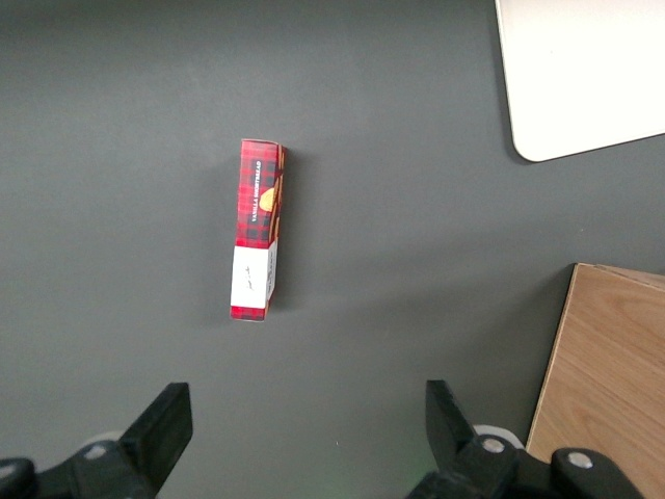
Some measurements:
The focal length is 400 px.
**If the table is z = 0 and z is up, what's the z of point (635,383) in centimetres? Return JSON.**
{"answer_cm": 15.7}

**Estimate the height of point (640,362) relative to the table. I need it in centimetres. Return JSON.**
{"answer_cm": 15.7}

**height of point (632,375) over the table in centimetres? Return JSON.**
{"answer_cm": 15.1}

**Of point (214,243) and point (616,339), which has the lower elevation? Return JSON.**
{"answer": "point (214,243)"}

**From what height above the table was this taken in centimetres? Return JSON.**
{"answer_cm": 56.0}

